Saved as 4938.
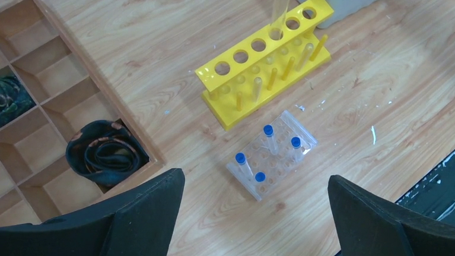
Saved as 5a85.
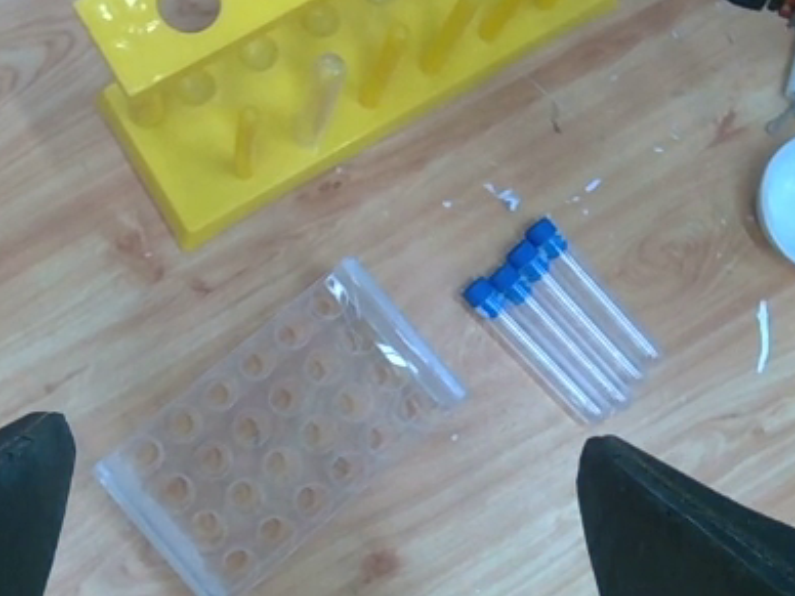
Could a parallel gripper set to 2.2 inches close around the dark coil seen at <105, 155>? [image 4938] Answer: no
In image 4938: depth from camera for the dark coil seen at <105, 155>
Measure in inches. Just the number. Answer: 14.4
